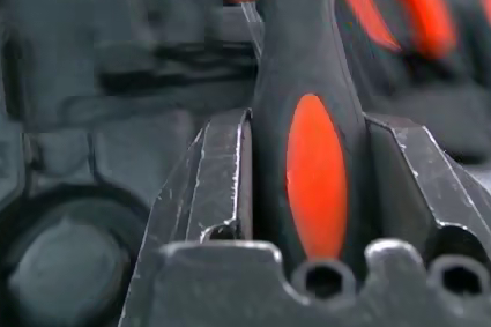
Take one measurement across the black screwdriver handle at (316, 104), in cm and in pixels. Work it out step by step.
Actual size ≈ 2.0 cm
Opposite edges: (254, 107), (359, 103)
Apparent size = sqrt((359 - 254)^2 + (107 - 103)^2) = 105 px
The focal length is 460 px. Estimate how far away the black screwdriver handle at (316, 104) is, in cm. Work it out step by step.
Depth = focal length * actual size / apparent size = 460 * 2.0 / 105 = 8.8 cm
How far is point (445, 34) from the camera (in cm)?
21.1
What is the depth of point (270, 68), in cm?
8.9
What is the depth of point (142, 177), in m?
0.15
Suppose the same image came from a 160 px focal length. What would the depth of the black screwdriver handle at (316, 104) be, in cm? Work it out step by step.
Depth = focal length * actual size / apparent size = 160 * 2.0 / 105 = 3.0 cm
